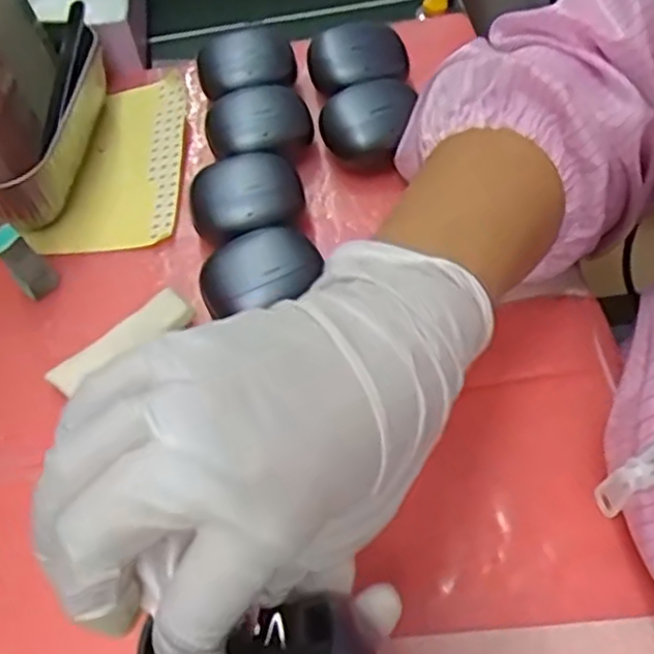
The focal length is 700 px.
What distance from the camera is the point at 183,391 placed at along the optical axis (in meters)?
0.184

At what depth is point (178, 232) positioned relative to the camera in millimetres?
368

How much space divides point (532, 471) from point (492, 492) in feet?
0.066

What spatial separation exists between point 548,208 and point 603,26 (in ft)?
0.261

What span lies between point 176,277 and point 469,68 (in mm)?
170

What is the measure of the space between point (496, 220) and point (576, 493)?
0.114 metres

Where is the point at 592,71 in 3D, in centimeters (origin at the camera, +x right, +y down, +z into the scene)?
(11.2, -10.7, 29.6)

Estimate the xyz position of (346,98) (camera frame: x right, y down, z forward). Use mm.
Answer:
(10, -122, 376)

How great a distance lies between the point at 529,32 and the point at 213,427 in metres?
0.239

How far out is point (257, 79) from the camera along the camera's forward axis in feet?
1.304

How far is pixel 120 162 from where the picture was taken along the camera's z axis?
40.3 cm

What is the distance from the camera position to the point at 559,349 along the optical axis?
32.5 centimetres

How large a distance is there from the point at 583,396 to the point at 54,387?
0.236m

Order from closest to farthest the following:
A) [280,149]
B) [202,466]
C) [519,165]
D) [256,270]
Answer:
[202,466]
[519,165]
[256,270]
[280,149]

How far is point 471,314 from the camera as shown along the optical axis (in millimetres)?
227

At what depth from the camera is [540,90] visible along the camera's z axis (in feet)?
0.909

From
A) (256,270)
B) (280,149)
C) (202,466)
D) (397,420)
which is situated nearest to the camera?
(202,466)

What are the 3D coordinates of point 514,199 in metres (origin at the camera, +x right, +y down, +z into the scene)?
(0.074, -0.050, 0.278)

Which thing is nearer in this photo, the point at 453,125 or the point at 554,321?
the point at 453,125

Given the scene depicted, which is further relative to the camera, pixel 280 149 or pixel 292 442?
pixel 280 149

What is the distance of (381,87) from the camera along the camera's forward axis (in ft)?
1.259

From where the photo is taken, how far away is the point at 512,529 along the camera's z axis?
275 mm

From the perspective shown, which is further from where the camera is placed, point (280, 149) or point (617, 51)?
point (280, 149)
